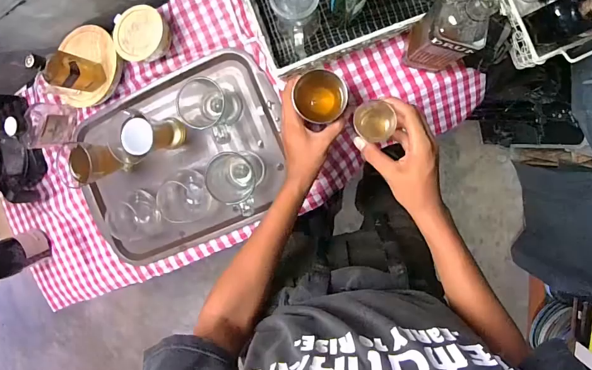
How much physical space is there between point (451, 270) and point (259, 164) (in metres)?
0.390

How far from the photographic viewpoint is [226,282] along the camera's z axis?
0.459 m

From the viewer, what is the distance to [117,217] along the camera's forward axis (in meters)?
0.695

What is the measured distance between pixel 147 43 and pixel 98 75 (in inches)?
4.44

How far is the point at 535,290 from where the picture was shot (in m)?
1.374

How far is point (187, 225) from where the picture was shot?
70.8 centimetres

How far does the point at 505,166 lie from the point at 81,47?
1467 mm

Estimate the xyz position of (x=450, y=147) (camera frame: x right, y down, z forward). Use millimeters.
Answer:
(577, -129, 1370)

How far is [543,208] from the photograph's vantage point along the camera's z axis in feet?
4.026

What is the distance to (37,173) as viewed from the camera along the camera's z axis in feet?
2.337

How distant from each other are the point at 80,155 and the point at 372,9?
1.766ft

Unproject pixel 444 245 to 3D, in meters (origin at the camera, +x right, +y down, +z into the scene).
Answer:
(0.170, 0.075, 0.428)

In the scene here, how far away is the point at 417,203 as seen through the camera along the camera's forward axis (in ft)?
1.404

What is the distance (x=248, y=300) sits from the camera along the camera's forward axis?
0.458 m

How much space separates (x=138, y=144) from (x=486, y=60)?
59.4 centimetres

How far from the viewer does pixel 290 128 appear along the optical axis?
0.545 metres

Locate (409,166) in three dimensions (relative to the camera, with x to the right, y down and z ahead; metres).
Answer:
(0.126, -0.019, 0.421)
